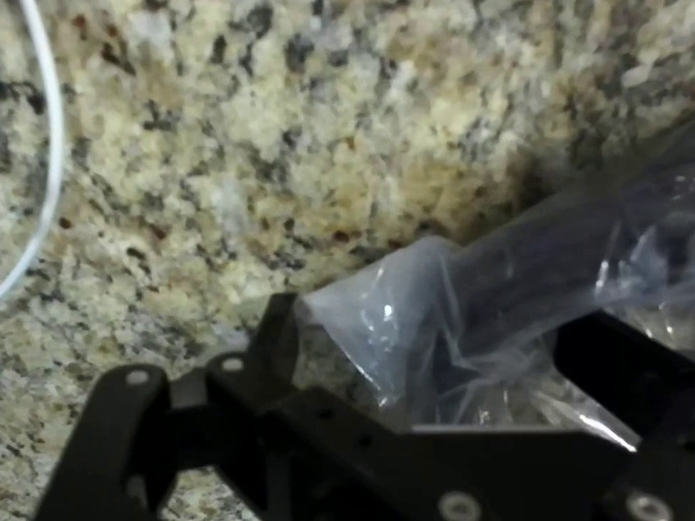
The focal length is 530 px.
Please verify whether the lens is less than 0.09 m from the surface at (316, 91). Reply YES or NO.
NO
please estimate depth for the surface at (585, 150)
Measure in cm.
13.0 cm
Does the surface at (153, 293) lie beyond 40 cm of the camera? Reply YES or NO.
NO
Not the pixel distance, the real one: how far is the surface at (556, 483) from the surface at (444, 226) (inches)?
2.8 in
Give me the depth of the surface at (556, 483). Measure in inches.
3.4 in
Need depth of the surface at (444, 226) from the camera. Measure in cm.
14.2 cm
